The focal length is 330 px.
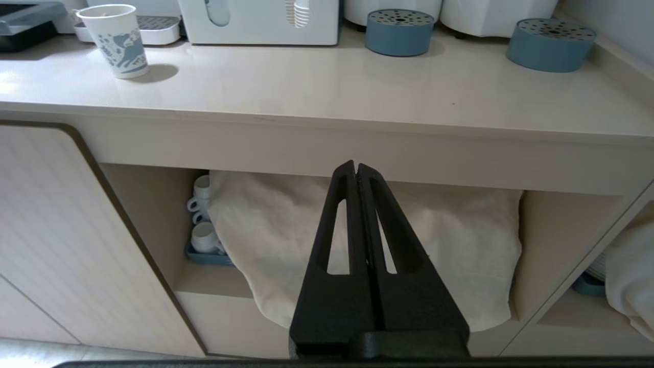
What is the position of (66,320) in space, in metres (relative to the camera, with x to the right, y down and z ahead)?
(-0.736, 0.380, 0.934)

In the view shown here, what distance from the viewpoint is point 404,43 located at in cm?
56.9

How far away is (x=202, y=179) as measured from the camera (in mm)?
814

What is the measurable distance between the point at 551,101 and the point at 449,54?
0.660ft

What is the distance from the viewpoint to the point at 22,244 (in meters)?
0.69

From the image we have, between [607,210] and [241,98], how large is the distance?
1.869 feet

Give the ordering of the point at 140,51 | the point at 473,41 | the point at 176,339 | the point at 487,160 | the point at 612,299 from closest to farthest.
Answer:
the point at 487,160
the point at 140,51
the point at 473,41
the point at 612,299
the point at 176,339

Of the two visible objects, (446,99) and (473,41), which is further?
(473,41)

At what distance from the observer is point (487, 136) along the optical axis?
16.51 inches

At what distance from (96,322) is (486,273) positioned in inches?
40.32

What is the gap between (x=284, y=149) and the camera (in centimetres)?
46.7

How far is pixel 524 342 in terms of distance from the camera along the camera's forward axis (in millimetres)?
794

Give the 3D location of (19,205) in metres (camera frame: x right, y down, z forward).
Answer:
(-0.554, 0.035, 0.598)

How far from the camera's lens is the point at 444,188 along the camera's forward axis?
70.8cm

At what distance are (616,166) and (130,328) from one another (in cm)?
112.6

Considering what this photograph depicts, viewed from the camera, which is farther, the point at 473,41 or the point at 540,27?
the point at 473,41

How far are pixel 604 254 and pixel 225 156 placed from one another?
0.81 meters

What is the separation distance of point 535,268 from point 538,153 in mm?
368

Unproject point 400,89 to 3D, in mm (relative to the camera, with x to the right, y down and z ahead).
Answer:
(106, -142, 488)

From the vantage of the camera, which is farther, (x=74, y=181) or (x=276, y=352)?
(x=276, y=352)

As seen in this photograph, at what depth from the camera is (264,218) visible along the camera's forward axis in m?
0.75

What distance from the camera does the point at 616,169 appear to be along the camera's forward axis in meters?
0.44

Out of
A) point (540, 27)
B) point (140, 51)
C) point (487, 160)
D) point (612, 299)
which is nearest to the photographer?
point (487, 160)
